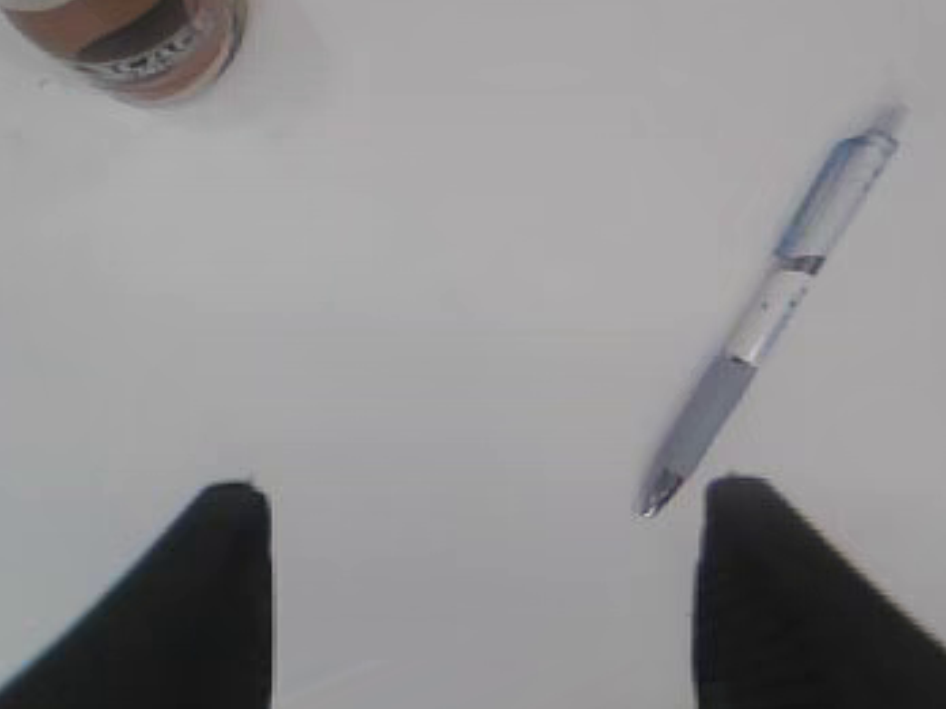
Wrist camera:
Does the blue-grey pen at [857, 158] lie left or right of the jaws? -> right
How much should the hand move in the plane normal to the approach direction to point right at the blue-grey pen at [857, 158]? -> right: 118 mm, down: 56 mm
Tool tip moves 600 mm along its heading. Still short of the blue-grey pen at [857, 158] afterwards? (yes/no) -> no
